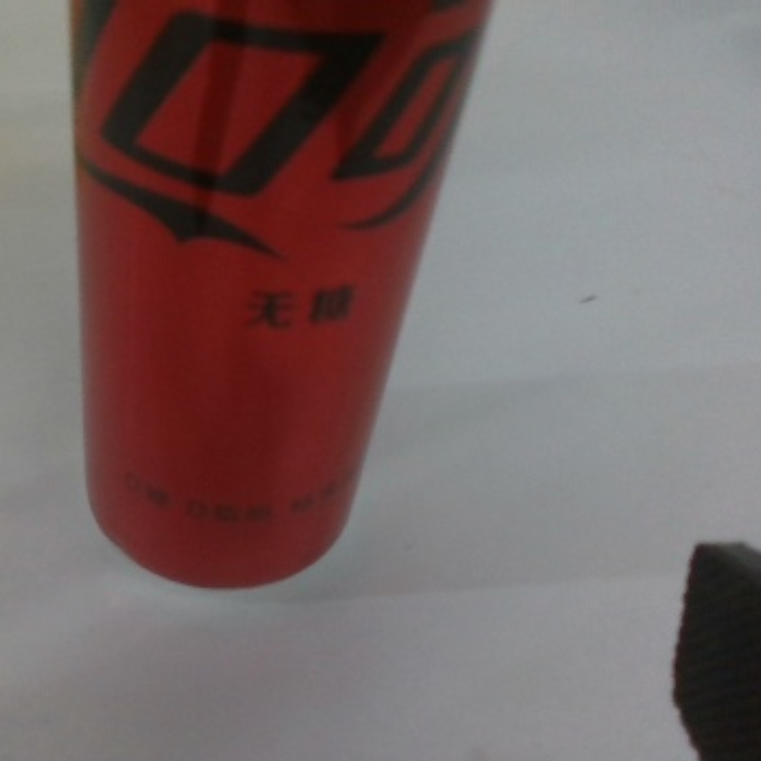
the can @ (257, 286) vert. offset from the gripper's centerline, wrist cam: Up 3 cm.
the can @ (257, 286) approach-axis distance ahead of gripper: 4 cm.
